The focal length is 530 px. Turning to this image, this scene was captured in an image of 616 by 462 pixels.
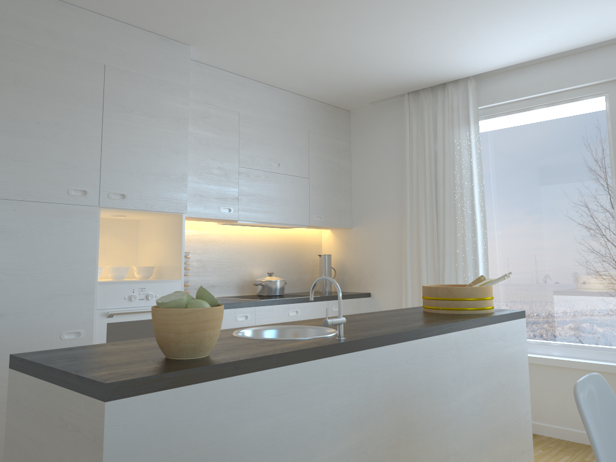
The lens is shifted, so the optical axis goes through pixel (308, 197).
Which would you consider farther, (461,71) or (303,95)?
(303,95)

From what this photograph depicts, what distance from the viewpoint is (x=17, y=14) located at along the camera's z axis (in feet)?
9.30

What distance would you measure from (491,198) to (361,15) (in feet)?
6.26

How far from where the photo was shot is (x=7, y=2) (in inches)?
110

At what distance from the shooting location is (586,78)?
3.77 metres

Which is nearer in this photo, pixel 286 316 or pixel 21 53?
pixel 21 53

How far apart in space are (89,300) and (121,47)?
1.52 meters

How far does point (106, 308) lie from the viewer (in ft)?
10.0

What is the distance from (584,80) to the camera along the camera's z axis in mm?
3781

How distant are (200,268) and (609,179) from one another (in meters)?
3.08

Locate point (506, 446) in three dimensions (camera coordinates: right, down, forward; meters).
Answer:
(0.97, 1.21, 2.60)

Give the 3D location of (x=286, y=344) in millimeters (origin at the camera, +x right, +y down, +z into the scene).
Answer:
(-69, 477, 1721)

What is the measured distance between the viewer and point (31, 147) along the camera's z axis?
282 cm

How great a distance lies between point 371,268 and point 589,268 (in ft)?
5.96

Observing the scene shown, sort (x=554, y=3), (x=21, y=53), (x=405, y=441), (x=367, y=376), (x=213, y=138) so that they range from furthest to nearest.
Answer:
(x=213, y=138) > (x=554, y=3) > (x=21, y=53) > (x=405, y=441) > (x=367, y=376)

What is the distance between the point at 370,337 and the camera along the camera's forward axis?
1.88 m

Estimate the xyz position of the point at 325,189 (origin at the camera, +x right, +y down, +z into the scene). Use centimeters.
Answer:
(16, -7, 486)

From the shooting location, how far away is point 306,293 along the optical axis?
4789 millimetres

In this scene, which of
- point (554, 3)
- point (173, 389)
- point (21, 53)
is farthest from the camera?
point (554, 3)

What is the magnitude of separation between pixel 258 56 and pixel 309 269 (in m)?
2.21

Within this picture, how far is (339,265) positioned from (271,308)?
4.37 ft

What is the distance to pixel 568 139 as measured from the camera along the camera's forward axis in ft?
12.8

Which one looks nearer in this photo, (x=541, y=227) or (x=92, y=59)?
(x=92, y=59)
